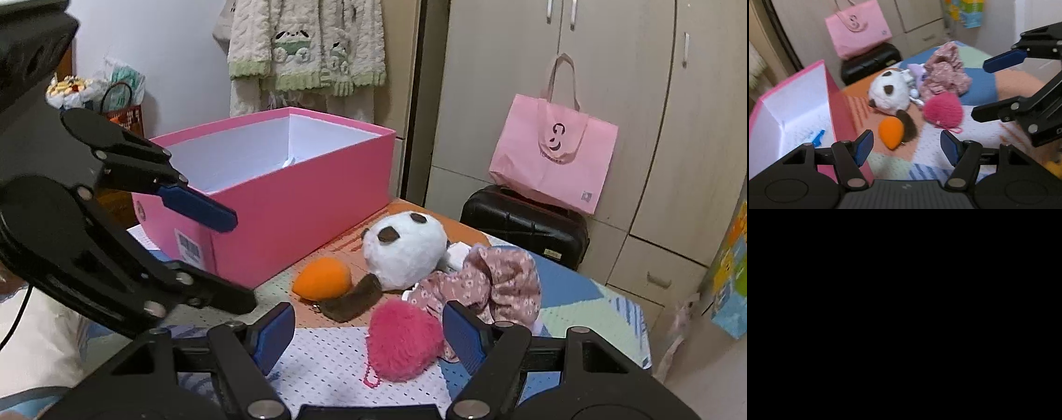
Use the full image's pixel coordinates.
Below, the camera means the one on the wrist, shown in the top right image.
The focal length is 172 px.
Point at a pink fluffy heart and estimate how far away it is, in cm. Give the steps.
Location: (943, 111)
Edge pixels: (923, 104), (964, 116)
Size in pixels = sqrt((964 - 923)^2 + (116 - 104)^2) = 43 px
True size ≈ 6.8 cm
Depth = focal length * true size / size in pixels = 172 * 6.8 / 43 = 27.2 cm
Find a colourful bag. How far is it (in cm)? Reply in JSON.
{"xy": [966, 7], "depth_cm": 76.1}
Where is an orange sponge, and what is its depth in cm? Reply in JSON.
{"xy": [891, 130], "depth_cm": 24.7}
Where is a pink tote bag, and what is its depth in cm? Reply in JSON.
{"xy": [858, 25], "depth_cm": 85.4}
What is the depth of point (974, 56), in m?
0.41
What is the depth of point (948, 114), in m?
0.25
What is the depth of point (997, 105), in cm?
12.7
